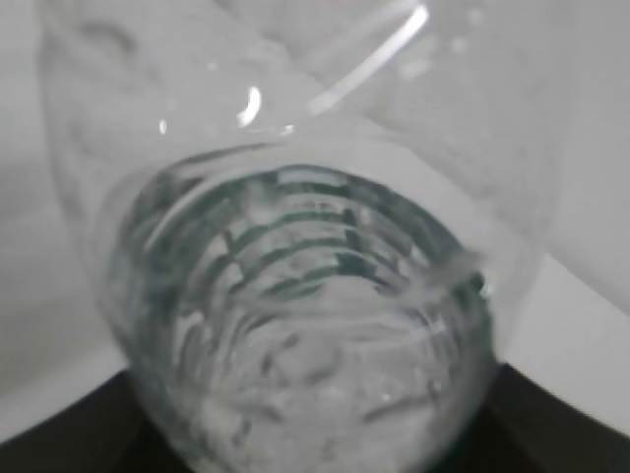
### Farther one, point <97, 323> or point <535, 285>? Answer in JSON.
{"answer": "point <535, 285>"}

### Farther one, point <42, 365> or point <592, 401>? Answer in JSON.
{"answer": "point <592, 401>"}

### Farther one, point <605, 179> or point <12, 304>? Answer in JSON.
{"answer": "point <605, 179>"}

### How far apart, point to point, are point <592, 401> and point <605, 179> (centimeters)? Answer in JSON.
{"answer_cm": 16.7}

